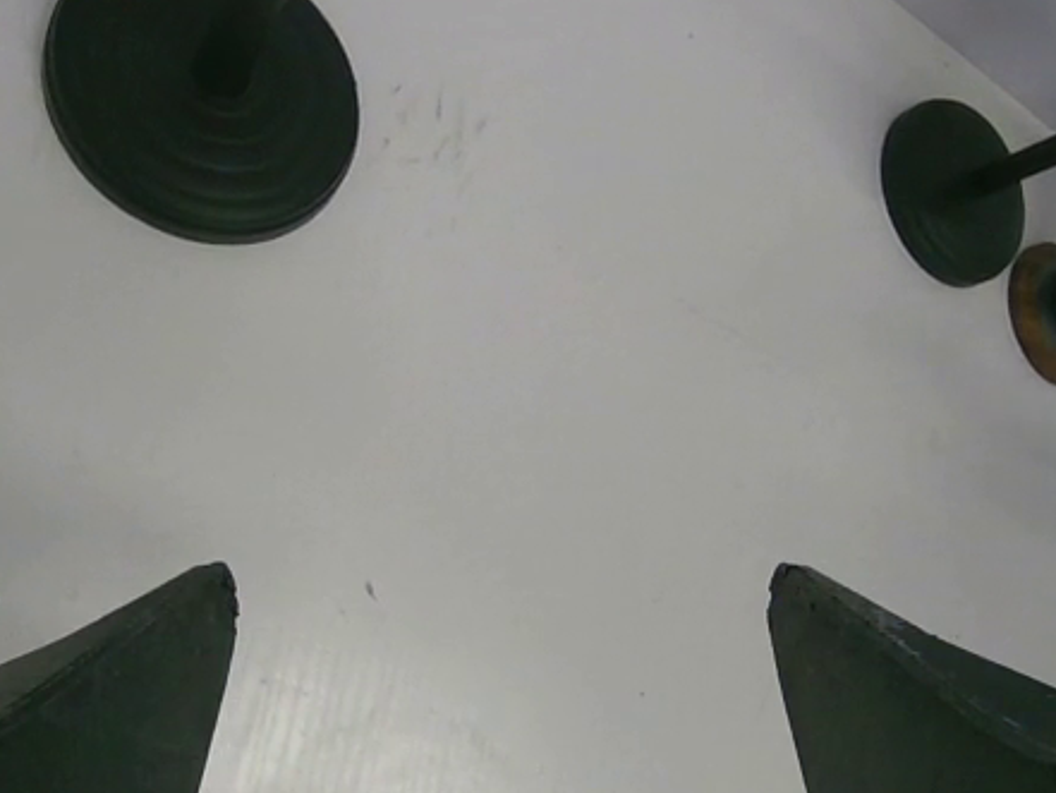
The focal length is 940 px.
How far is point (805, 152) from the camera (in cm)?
50.5
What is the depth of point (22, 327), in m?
0.311
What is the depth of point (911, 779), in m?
0.097
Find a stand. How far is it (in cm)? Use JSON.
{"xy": [199, 85], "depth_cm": 33.0}
